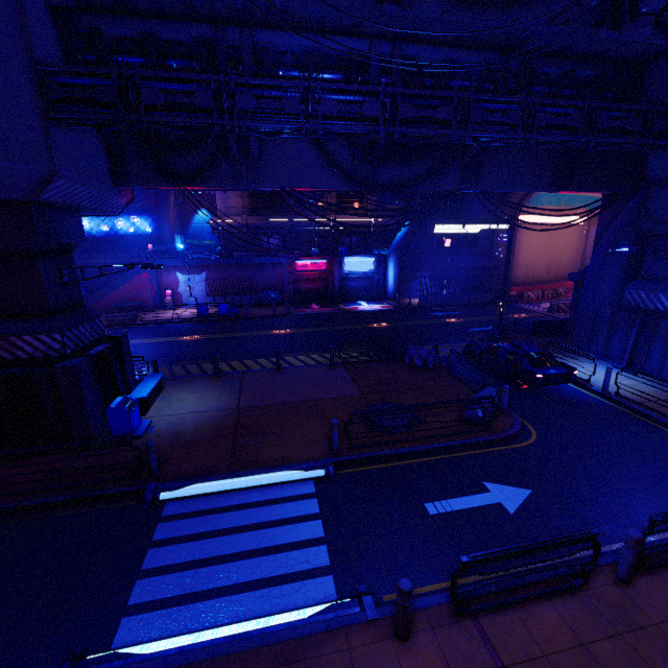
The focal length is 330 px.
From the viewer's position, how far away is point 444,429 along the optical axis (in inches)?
442

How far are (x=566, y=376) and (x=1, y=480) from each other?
1899 cm

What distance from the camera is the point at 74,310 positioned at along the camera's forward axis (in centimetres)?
1171

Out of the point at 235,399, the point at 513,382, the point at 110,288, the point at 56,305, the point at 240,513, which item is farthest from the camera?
the point at 110,288

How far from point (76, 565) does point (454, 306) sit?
31392 millimetres

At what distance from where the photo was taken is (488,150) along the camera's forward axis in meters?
14.5

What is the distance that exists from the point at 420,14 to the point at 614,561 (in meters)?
12.9

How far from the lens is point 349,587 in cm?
637

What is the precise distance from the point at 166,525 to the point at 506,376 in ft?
44.6

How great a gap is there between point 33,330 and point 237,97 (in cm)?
929

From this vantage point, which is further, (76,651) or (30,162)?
(30,162)

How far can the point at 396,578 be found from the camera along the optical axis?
651 centimetres

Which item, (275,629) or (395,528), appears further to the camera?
(395,528)

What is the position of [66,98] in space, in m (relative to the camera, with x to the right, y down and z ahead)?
(-7.33, -6.44, 9.14)

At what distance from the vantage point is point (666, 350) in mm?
14492

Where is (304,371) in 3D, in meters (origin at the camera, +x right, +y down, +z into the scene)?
(-1.47, 1.83, 16.48)

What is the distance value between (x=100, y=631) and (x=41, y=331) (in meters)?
8.51

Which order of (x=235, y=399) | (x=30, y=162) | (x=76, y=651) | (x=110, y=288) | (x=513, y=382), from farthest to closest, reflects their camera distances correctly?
(x=110, y=288) → (x=513, y=382) → (x=235, y=399) → (x=30, y=162) → (x=76, y=651)

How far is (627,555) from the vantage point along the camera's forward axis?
6.01m

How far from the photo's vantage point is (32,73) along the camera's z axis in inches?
335

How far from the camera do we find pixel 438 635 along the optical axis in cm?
540

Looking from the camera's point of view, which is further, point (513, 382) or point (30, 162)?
point (513, 382)

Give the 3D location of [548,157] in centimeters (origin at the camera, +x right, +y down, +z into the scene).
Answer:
(1023, -844, 1594)
